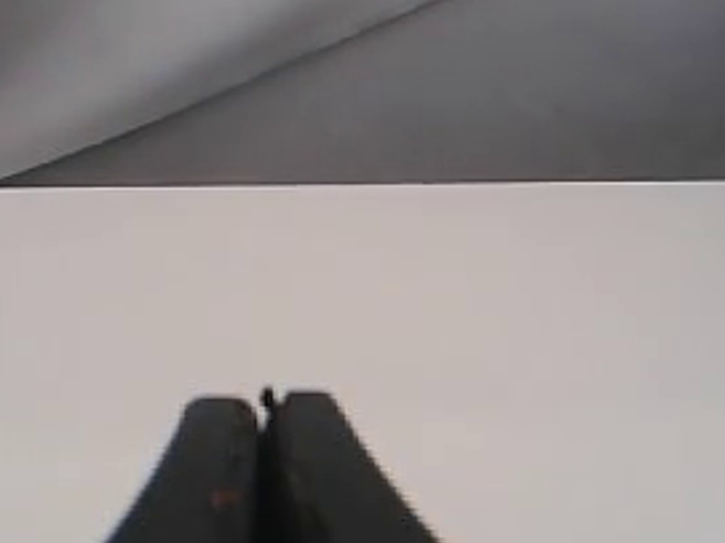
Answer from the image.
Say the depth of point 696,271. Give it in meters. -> ~0.665 meters
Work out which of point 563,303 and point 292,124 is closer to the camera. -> point 563,303
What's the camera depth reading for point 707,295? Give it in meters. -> ~0.643 meters
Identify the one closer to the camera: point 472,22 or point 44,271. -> point 44,271
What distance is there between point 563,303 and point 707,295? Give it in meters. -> ~0.072 meters
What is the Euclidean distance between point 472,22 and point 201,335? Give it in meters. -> ~0.483 meters
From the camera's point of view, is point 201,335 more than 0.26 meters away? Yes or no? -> yes
